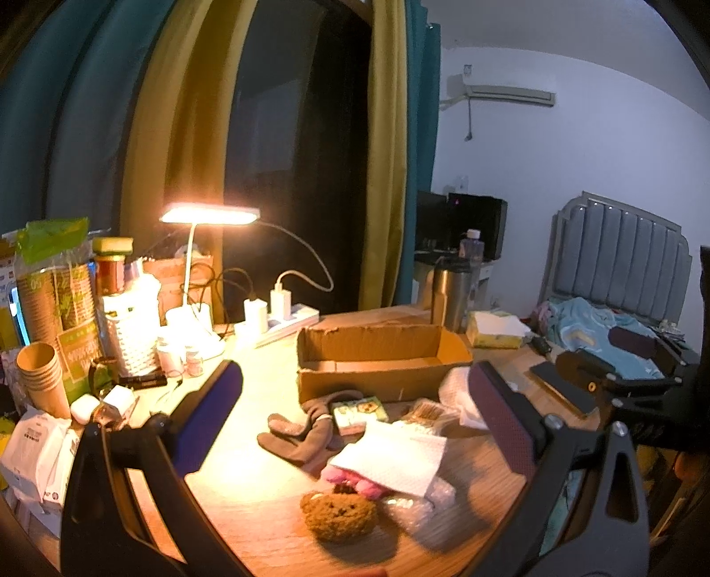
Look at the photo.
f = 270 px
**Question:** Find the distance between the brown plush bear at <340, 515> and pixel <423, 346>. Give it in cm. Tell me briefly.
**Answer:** Roughly 35.3 cm in a straight line.

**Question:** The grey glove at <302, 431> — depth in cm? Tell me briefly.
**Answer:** Maybe 28.8 cm.

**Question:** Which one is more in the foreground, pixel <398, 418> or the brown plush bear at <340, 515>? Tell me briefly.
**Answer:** Closer: the brown plush bear at <340, 515>

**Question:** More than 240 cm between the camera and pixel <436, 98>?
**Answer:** No.

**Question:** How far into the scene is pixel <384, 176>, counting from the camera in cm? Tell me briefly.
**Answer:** Roughly 105.0 cm from the viewpoint.

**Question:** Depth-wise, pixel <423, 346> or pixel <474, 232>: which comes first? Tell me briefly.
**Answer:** Pretty sure it's pixel <423, 346>.

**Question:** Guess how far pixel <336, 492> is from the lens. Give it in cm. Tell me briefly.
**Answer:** 22.4 cm, roughly.

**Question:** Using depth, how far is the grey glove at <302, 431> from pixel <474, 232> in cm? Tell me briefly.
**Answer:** That's roughly 58.8 cm.

